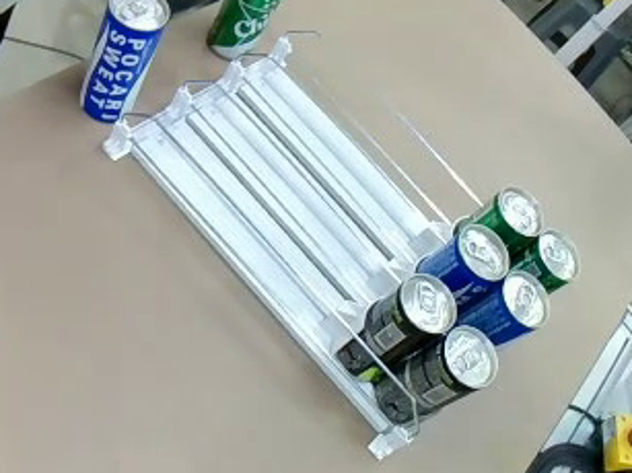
If I poke the left side of the blue can at (134, 17), as seen in the image, does it move closer to the dark can at (418, 313)?
yes
If the picture were reflected across its vertical centre line, is the blue can at (134, 17) then to the left or right of the Pepsi can at (468, 264)?
right
If you index the photo as a matrix with rows counted from the top, does the dark can at (418, 313) sit in a later row than the blue can at (134, 17)?
yes
Which half of the photo would you search to find the dark can at (418, 313), left or right?
right
Sweeping your eyes across from the left edge, would the Pepsi can at (468, 264) be seen after or before the midpoint?
after
